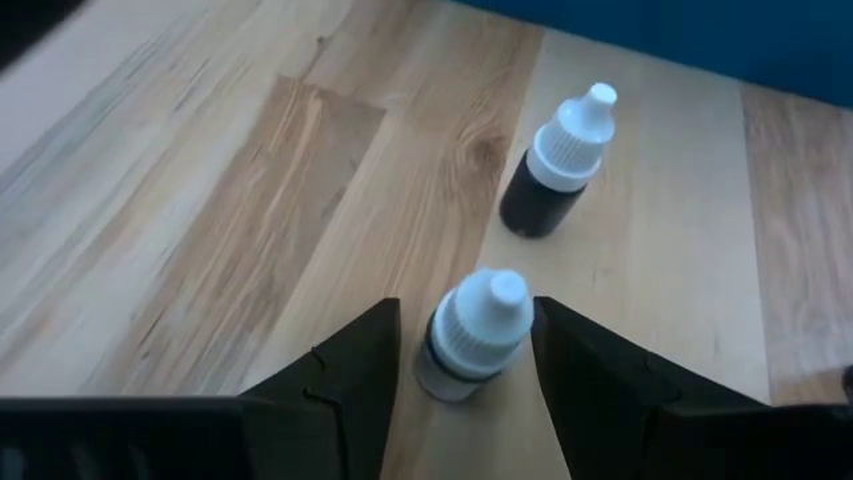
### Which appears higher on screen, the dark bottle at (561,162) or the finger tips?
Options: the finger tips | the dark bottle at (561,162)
the dark bottle at (561,162)

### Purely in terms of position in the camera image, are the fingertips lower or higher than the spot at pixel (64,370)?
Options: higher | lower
higher

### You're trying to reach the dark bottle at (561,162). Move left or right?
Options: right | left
right

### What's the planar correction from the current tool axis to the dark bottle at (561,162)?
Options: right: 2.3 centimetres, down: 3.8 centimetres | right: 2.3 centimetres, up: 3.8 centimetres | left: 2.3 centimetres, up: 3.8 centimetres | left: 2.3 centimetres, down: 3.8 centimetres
right: 2.3 centimetres, up: 3.8 centimetres

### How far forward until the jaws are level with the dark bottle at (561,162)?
1.1 centimetres

